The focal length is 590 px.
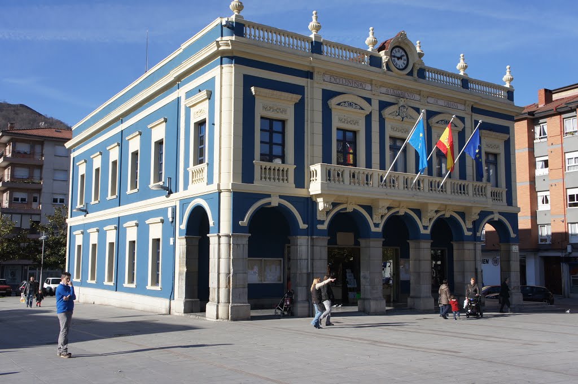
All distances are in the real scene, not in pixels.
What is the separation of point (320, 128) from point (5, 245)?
38966 millimetres

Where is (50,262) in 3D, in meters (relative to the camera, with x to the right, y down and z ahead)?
(-20.87, 6.20, 51.47)

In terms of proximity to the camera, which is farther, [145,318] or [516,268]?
[516,268]

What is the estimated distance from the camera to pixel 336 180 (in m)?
23.3

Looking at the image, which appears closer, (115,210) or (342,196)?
(342,196)

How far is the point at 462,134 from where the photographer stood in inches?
1153

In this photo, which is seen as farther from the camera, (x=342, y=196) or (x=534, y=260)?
(x=534, y=260)

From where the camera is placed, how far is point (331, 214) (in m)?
23.7

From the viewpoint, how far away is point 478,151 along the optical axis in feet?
88.4

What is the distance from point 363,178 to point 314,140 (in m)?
2.51

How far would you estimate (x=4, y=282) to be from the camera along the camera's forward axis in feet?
167

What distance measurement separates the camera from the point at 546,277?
48.0 m

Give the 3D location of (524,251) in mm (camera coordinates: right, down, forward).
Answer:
(19509, 4930, 48688)

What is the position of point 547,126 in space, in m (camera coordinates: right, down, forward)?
(21.23, -5.35, 48.25)

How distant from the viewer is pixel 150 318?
2266cm

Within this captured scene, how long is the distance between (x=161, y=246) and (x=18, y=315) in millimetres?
6728

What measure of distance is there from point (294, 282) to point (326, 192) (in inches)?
147

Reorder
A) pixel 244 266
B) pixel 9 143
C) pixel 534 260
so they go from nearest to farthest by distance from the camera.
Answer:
pixel 244 266, pixel 534 260, pixel 9 143

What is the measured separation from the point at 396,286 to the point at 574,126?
25914 mm

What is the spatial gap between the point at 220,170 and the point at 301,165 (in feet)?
11.5

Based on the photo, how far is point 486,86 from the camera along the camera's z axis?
30812mm

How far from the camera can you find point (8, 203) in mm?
64062

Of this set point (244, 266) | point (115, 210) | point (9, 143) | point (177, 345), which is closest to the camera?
point (177, 345)
